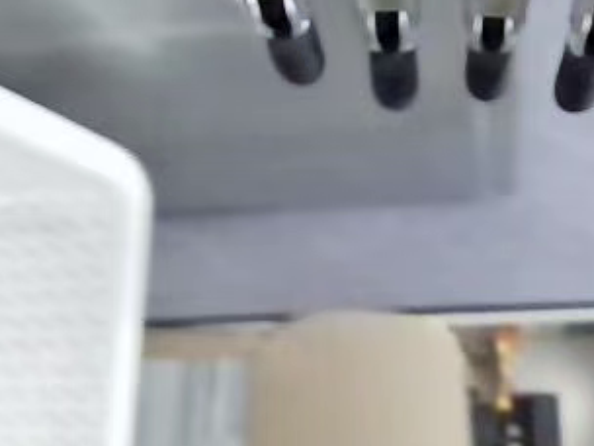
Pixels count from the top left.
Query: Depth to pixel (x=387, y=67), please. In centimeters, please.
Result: In camera coordinates, pixel (x=387, y=67) has a depth of 20.6 centimeters.
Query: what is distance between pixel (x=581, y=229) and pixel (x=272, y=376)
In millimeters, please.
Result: Between pixel (x=581, y=229) and pixel (x=272, y=376), the distance is 321 millimeters.
